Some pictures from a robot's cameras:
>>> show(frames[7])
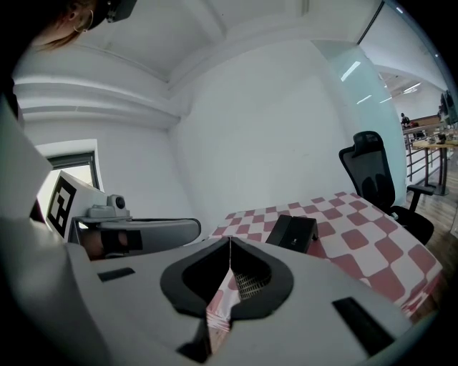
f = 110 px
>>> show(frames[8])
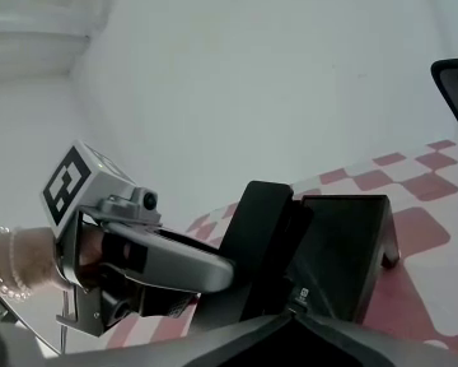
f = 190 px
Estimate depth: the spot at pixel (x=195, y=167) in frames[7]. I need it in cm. 143 cm.
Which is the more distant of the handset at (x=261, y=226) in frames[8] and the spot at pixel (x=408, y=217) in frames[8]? The spot at pixel (x=408, y=217) in frames[8].
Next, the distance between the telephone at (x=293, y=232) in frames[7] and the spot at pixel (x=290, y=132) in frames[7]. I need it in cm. 106 cm.
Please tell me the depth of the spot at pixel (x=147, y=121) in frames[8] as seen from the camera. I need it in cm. 120 cm.
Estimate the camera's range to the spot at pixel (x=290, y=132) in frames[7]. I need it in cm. 97 cm.
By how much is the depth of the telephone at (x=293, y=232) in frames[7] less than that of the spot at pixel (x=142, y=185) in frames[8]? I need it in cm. 114 cm.
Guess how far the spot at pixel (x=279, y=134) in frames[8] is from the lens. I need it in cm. 97 cm.
